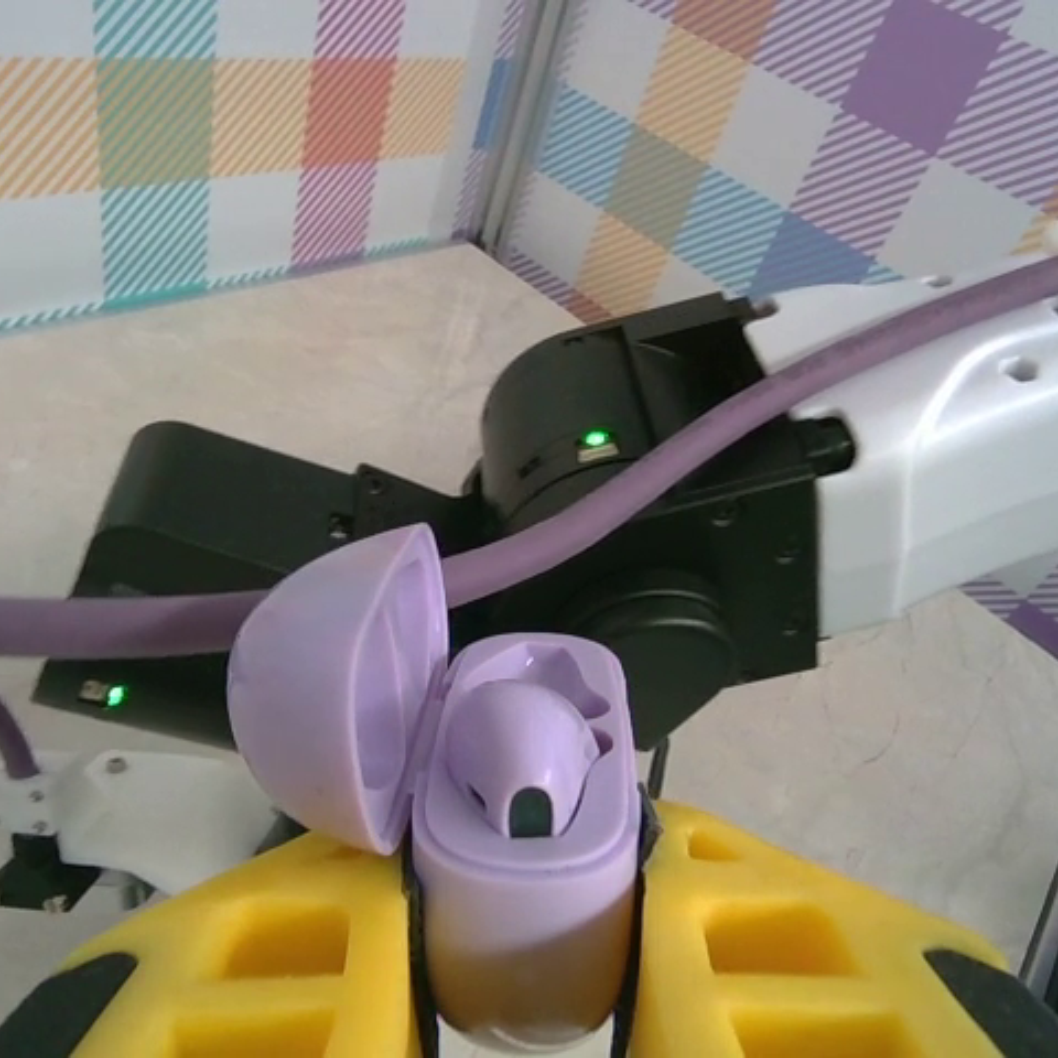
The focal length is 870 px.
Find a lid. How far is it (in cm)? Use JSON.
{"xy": [340, 651], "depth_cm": 6.9}
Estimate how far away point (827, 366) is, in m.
0.160
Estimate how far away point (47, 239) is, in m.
0.599
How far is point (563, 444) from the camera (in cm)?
17.1
